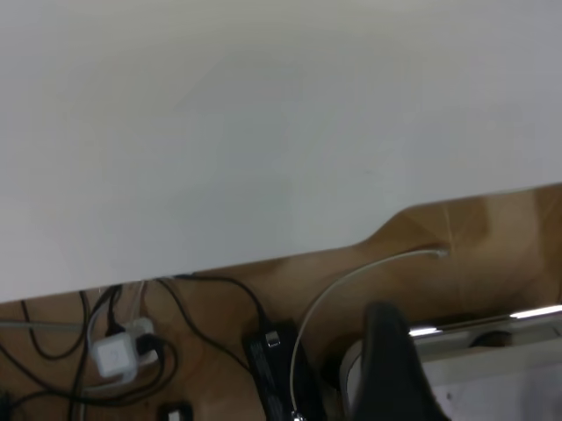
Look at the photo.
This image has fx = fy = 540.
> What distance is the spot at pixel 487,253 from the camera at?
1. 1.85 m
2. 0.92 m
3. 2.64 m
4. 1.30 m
4.
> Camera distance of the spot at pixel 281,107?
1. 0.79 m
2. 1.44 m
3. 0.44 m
3.
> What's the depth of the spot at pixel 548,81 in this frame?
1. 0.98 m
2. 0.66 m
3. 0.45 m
3.
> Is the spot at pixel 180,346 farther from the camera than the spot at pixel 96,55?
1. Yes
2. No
1.
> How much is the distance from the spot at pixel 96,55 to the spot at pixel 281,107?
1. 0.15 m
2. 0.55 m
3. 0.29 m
1.
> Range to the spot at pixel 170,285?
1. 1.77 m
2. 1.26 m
2.
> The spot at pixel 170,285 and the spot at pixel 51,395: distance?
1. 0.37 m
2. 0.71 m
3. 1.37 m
1.
